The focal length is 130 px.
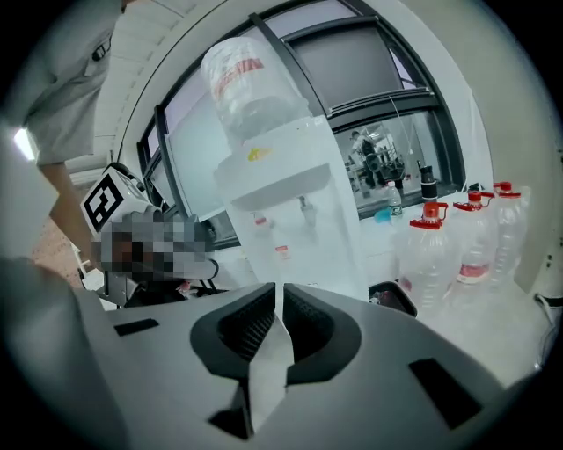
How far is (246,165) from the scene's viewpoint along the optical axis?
276 millimetres

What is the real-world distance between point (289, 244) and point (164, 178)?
2.304 m

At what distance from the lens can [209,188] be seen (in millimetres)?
1234

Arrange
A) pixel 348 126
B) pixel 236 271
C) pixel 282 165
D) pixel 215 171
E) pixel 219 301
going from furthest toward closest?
pixel 236 271 → pixel 348 126 → pixel 215 171 → pixel 282 165 → pixel 219 301

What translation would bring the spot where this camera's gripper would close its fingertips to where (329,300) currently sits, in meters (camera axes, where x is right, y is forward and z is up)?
(0.037, -0.036, 0.005)

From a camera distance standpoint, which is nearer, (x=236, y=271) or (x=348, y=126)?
(x=348, y=126)

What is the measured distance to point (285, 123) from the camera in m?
0.314

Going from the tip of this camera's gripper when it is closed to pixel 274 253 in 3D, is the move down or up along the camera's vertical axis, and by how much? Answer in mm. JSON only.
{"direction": "down", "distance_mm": 38}

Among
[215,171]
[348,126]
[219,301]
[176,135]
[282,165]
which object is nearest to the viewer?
[219,301]

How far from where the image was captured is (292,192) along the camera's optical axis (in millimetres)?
291

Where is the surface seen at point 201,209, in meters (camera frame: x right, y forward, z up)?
(-0.878, 1.374, 0.126)

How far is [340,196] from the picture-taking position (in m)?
0.245

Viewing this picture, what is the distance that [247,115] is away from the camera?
293mm

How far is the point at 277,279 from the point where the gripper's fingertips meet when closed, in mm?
302

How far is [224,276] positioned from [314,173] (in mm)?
1093

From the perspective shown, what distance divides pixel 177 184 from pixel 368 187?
6.509 ft

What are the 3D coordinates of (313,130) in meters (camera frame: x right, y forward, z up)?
(0.064, 0.220, 0.172)

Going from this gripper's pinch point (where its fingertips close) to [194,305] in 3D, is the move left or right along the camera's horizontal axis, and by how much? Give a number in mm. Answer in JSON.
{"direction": "left", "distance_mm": 40}

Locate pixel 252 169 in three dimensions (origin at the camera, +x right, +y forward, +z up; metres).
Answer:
(-0.058, 0.274, 0.112)

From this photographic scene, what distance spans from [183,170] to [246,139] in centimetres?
147.1

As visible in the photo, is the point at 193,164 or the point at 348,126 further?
the point at 193,164

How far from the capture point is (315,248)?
32.0 cm

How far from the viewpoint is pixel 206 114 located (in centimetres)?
99.1

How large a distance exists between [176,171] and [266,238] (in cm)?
172.5

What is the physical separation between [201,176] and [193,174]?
0.139m

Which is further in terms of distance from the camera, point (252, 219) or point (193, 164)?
point (193, 164)

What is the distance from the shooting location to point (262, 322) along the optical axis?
0.083m
